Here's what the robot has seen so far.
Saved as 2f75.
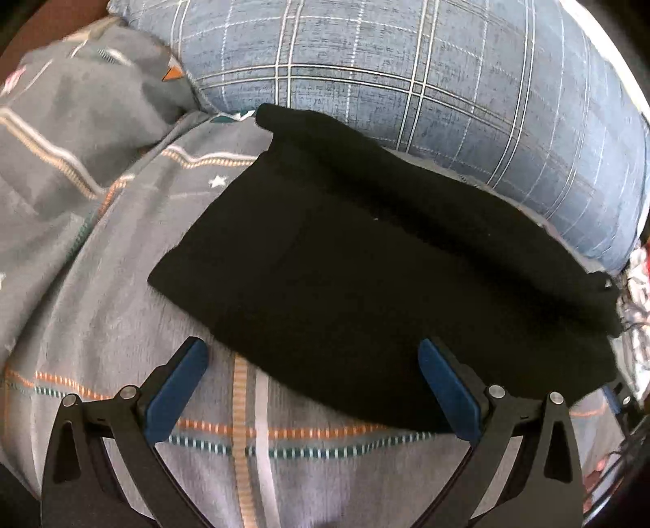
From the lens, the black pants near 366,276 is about 130 mm away.
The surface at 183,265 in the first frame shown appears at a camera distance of 124 mm.
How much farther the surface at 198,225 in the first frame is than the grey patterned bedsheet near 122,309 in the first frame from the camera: 35 mm.
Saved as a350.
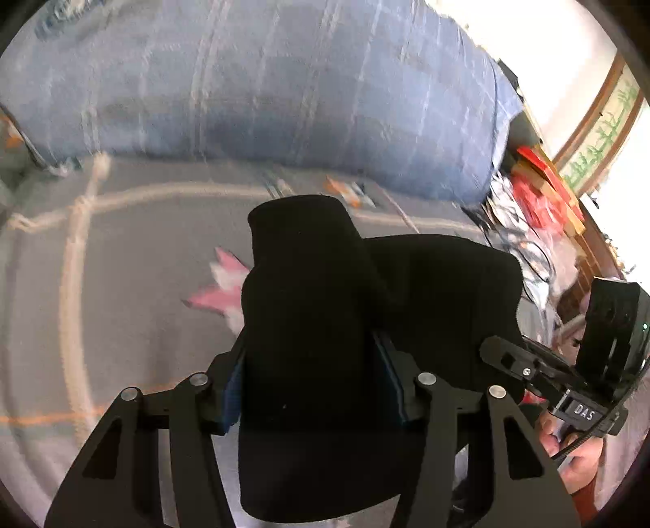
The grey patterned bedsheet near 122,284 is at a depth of 159 mm.
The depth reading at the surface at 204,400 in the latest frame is 70 mm.
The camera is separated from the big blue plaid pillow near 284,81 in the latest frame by 282 mm.
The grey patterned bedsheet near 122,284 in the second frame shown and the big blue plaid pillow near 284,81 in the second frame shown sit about 321 mm from each other.
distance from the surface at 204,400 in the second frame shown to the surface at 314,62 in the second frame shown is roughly 400 mm
